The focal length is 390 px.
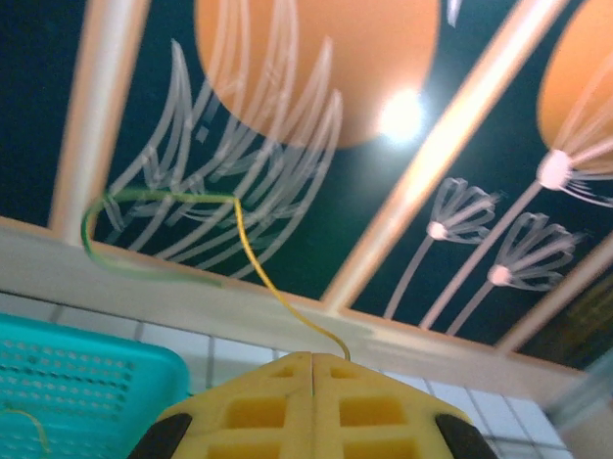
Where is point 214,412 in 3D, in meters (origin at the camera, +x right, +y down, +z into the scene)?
(-0.015, 0.031, 0.065)

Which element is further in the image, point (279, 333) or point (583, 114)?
point (279, 333)

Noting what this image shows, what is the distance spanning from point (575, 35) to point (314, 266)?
379 millimetres

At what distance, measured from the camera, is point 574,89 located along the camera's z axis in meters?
0.427

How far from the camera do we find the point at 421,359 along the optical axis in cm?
66.3

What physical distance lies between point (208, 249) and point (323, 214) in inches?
5.81

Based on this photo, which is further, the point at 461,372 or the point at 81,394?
the point at 461,372

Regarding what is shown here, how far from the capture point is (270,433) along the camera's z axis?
5.9 cm

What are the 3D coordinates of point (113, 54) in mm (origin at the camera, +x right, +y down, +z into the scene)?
(-173, -157, 343)

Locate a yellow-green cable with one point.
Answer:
(244, 231)

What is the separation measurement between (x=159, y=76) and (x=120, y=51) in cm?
3.7

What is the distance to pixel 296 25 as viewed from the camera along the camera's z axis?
1.157 ft

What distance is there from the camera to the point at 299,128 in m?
0.407

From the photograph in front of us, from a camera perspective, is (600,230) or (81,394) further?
(600,230)

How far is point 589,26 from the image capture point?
1.286 feet

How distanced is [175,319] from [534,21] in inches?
21.32

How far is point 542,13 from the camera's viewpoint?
1.240 ft

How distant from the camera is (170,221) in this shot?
445 mm
